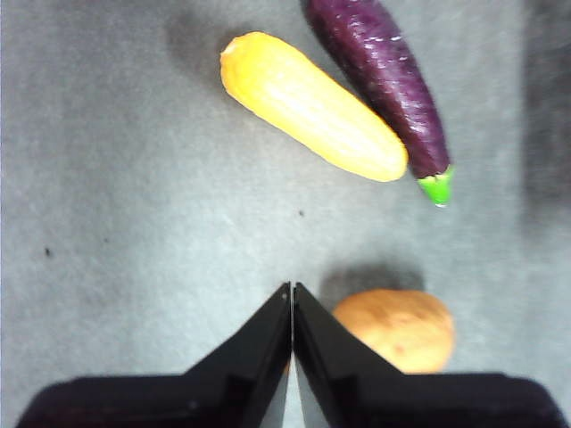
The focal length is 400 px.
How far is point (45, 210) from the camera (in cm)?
21.5
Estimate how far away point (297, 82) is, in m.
0.220
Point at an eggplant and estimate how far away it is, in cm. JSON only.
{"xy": [358, 31], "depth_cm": 23.5}
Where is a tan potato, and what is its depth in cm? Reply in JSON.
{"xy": [405, 325], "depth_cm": 25.1}
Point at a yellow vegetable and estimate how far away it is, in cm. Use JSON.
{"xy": [270, 78], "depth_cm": 21.5}
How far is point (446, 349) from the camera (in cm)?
26.6
